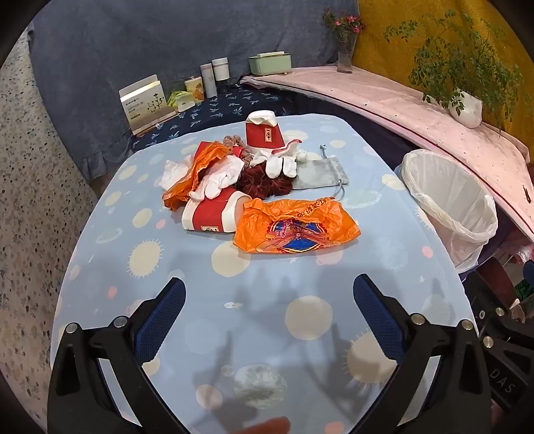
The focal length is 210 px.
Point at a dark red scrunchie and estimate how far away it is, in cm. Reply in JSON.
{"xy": [263, 182], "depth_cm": 30.0}
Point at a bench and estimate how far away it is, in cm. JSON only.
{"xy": [267, 320], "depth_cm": 19.5}
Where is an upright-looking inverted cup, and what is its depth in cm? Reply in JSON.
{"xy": [263, 133], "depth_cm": 36.9}
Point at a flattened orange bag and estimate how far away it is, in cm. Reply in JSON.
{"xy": [297, 227], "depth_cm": 26.1}
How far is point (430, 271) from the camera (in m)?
0.199
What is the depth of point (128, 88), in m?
0.650
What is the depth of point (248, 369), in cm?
16.1
